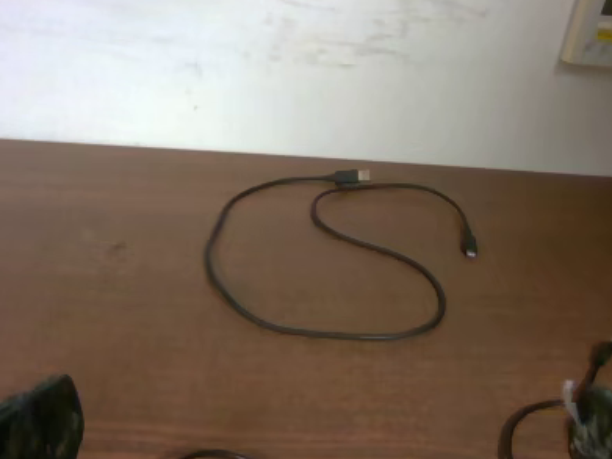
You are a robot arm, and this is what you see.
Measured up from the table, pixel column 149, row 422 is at 0.0 inches.
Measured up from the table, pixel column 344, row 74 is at 4.1 inches.
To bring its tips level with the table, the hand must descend 6.7 inches.
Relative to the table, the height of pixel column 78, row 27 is 5.1 inches.
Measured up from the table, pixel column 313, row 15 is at 6.4 inches.
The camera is 9.7 inches above the table.
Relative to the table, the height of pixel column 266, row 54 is 4.6 inches.
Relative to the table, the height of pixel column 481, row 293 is 0.0 inches.
